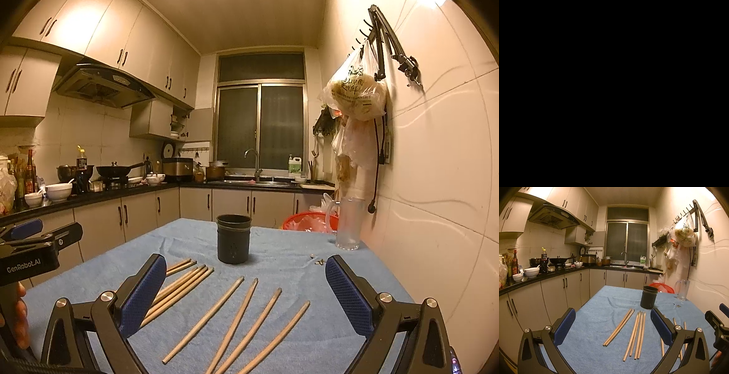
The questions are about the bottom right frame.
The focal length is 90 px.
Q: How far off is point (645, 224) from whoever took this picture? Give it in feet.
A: 6.1
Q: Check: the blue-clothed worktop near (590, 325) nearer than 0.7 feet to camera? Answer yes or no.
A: no
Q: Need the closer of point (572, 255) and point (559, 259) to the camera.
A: point (559, 259)
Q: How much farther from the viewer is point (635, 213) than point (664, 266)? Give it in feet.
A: 1.3
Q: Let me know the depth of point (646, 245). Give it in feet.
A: 6.7
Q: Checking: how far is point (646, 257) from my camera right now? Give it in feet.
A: 6.8
